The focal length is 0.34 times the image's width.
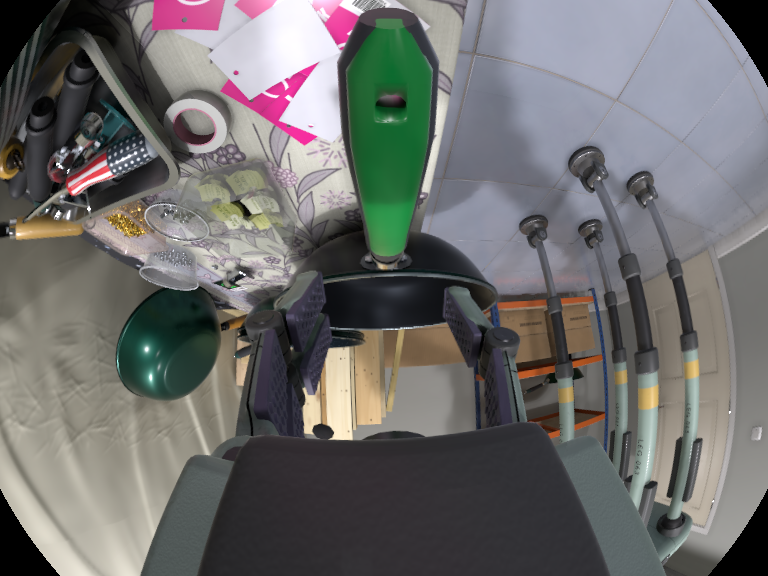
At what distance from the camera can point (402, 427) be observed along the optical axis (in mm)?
1645

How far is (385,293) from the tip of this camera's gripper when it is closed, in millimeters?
382

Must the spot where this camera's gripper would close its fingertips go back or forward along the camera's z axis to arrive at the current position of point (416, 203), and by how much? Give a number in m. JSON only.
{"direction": "back", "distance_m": 0.028}

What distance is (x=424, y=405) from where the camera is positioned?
1692 millimetres

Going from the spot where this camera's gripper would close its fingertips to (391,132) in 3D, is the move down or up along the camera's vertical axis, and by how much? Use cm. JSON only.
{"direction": "up", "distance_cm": 5.7}

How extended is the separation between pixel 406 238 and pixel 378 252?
0.018m

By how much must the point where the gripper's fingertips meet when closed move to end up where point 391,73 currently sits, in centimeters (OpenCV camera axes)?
(0.1, -6.4, -8.7)

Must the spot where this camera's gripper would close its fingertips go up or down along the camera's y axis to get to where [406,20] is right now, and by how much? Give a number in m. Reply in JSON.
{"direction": "up", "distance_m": 0.076}

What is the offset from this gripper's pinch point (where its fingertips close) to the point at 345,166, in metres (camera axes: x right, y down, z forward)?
(-0.036, -0.125, 0.084)

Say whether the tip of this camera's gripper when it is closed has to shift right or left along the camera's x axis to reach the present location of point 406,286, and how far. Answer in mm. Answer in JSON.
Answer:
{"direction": "right", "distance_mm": 42}

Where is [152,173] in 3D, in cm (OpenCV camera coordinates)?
(-20.7, -10.2, 15.2)

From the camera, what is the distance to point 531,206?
2.057 feet

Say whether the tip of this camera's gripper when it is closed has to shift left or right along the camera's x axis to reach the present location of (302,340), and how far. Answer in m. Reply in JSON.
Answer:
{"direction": "left", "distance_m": 0.034}

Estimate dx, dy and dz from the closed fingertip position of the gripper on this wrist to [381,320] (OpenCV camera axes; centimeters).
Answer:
(-0.6, 5.0, 39.5)

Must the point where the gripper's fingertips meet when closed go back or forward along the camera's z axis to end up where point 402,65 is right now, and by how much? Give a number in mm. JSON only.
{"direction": "back", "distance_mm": 89}

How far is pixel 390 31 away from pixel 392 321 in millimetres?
507

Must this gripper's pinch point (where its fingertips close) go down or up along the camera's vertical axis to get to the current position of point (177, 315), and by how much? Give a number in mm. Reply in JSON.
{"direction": "down", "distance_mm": 38}

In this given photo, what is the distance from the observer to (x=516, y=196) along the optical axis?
23.22 inches

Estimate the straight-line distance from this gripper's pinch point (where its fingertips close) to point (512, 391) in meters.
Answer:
0.075
